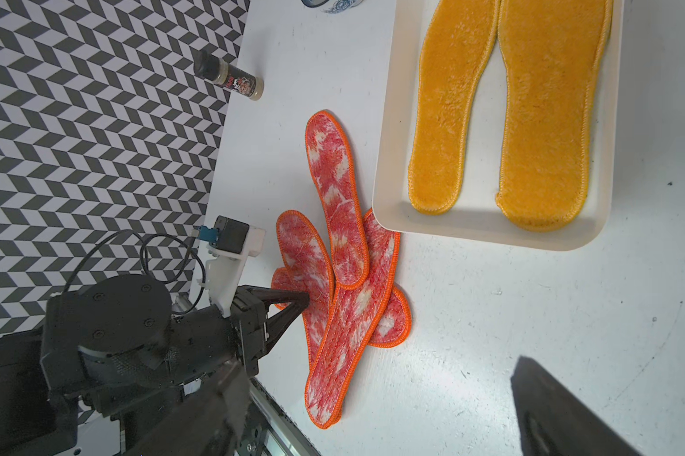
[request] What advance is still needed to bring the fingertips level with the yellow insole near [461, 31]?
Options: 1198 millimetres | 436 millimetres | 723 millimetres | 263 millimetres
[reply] 263 millimetres
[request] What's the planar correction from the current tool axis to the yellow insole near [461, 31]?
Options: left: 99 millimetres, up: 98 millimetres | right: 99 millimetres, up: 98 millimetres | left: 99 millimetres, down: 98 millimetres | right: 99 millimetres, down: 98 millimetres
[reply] right: 99 millimetres, up: 98 millimetres
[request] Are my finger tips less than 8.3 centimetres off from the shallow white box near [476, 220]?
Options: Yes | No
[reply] No
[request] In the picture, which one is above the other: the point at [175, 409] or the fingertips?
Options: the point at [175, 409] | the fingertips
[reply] the fingertips
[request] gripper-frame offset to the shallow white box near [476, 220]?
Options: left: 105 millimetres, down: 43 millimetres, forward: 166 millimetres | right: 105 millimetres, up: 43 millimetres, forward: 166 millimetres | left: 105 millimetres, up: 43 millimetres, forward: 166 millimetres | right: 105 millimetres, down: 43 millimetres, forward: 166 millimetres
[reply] right: 105 millimetres, down: 43 millimetres, forward: 166 millimetres
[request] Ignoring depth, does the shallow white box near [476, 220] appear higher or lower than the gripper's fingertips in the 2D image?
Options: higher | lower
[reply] higher
